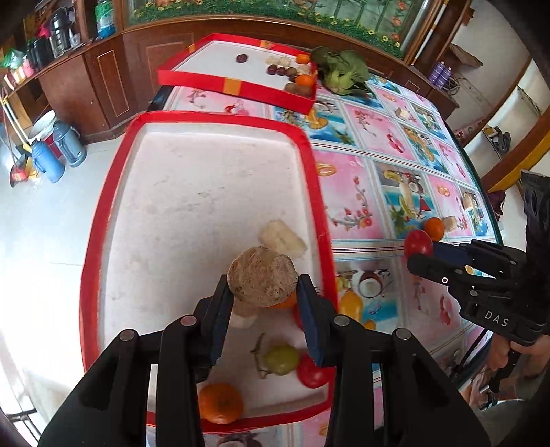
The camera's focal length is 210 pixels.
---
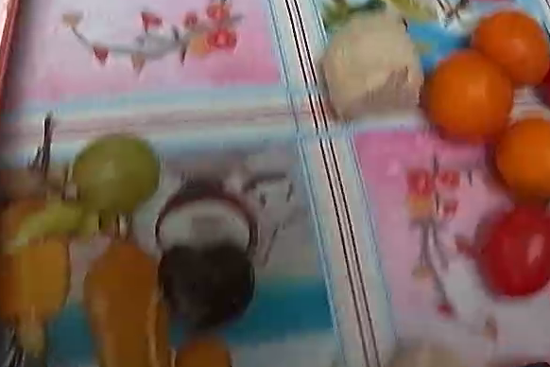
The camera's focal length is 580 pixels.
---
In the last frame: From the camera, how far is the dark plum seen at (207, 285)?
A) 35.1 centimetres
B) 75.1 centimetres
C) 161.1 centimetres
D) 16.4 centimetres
D
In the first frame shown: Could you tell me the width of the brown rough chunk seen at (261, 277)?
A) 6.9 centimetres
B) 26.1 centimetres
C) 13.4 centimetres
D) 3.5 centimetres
D
